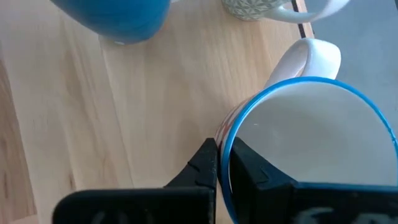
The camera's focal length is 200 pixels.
**depth from camera for the patterned mug seen at <311, 149>**
around 132 millimeters

**How far from the camera would you say the blue mug seen at <118, 18> is?**
around 125 millimeters

**What's the camera depth reading for pixel <52, 188>?**
around 217 millimeters

